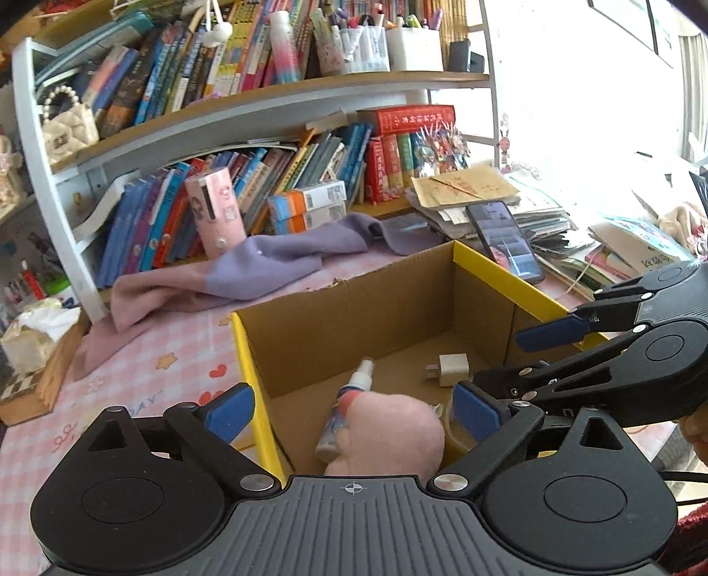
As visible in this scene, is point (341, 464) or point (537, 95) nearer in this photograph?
point (341, 464)

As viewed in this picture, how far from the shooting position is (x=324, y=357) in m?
0.344

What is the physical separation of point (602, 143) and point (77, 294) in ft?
6.186

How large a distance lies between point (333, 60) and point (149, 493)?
0.647m

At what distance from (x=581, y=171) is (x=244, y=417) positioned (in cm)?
146.6

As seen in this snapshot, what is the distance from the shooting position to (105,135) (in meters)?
0.423

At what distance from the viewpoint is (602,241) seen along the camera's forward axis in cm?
41.4

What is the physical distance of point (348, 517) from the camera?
5.1cm

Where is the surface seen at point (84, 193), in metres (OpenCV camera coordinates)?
(-0.644, -0.268, 0.554)

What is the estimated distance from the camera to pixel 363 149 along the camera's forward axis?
25.83 inches

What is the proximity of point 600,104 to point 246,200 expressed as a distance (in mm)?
1509

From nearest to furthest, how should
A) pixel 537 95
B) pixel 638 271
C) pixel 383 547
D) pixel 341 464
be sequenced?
pixel 383 547 < pixel 341 464 < pixel 638 271 < pixel 537 95

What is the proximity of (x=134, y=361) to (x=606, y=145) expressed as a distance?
69.89 inches

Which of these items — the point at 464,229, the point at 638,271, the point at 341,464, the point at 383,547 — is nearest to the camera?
the point at 383,547

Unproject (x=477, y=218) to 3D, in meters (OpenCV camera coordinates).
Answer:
(0.196, -0.141, 0.497)

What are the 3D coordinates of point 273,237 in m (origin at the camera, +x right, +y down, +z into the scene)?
(-0.141, -0.117, 0.545)

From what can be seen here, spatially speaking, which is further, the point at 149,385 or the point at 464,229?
the point at 464,229

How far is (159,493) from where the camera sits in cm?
5.0

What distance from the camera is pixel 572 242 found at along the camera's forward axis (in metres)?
0.492

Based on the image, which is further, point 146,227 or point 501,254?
point 146,227

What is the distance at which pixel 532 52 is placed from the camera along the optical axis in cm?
84.8

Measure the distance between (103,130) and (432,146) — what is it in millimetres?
678

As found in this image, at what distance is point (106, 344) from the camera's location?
43.2 centimetres
